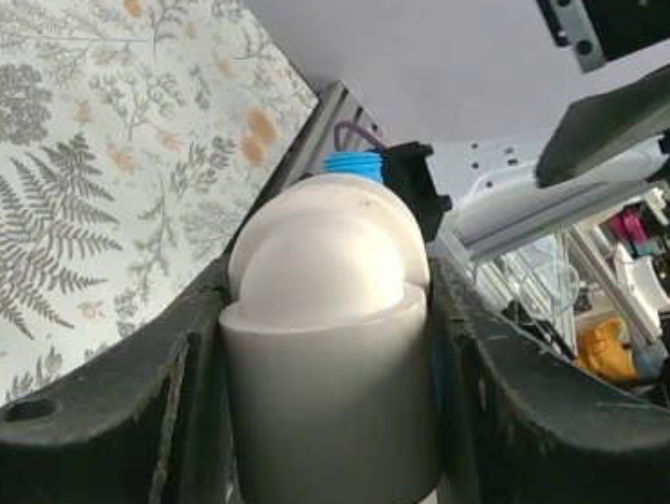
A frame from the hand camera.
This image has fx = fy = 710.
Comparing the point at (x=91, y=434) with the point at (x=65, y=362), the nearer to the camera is the point at (x=91, y=434).
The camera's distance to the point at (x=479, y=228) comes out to 36.7 inches.
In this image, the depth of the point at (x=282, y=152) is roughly 27.4 inches.
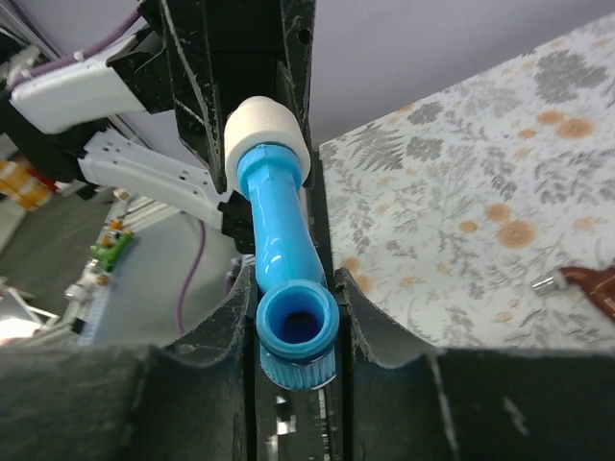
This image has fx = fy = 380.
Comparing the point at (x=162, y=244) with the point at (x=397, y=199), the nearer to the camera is the point at (x=397, y=199).
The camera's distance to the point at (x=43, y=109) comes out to 16.2 inches.
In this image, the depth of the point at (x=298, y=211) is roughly 5.4 inches.
